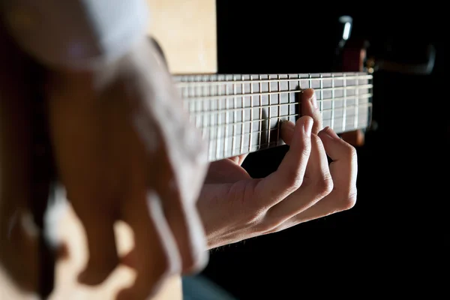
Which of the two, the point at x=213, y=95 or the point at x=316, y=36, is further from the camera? The point at x=316, y=36.
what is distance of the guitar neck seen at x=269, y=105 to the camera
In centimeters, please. 69.7 cm.
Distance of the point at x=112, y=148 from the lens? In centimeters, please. 44.2 cm.
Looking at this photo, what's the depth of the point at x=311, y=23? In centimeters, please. 101.8 cm.
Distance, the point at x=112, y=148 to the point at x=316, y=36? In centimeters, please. 63.4 cm.
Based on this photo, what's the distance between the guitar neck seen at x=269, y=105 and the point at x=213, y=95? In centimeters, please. 10.7 cm.
